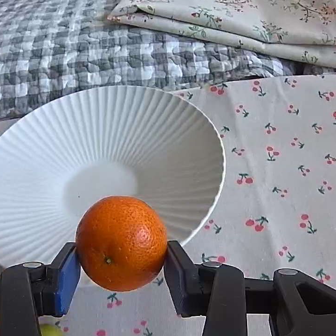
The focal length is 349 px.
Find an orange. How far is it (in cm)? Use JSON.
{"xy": [122, 242], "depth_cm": 11.9}
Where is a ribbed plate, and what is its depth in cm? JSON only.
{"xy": [38, 160], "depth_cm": 32.7}
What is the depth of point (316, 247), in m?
0.23
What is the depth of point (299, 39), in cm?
35.9
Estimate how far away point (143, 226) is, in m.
0.12
